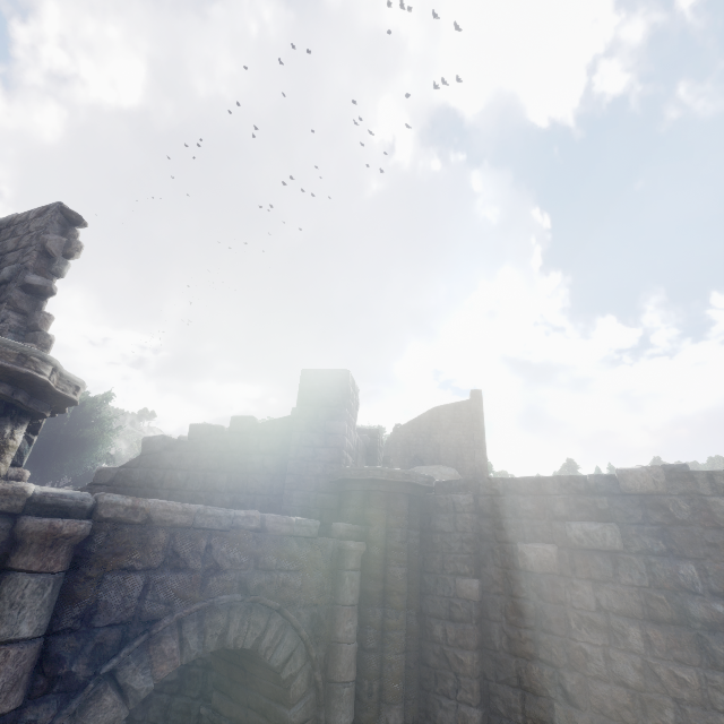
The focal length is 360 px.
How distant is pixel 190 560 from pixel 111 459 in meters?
41.6

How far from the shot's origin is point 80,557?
12.2 feet

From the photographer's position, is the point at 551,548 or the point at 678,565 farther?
the point at 551,548

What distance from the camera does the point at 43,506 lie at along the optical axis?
11.8 ft

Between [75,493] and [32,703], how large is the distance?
5.79 ft

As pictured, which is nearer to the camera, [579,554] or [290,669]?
[290,669]

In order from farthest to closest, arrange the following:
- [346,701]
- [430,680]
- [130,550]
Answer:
[430,680], [346,701], [130,550]

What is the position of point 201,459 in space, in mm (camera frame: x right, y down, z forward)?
(-4087, 2498, 9242)

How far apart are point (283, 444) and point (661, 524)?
7.36m

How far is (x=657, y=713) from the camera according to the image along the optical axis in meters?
4.64

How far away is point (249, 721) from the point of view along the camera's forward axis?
551 centimetres

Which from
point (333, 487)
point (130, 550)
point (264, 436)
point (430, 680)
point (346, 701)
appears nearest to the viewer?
point (130, 550)

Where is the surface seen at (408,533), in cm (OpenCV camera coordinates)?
(95, 345, 729)

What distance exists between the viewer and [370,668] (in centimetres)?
610

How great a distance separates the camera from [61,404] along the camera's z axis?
3943 mm

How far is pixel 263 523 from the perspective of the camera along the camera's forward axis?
5.46 m

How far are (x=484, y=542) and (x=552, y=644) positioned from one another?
67.2 inches

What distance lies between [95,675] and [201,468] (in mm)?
5770

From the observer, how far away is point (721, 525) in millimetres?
4910

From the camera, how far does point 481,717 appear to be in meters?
5.71

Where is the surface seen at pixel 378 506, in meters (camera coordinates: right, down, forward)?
(0.33, 2.87, 7.21)

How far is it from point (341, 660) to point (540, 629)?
10.6 ft

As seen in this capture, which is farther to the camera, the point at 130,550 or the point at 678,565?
the point at 678,565
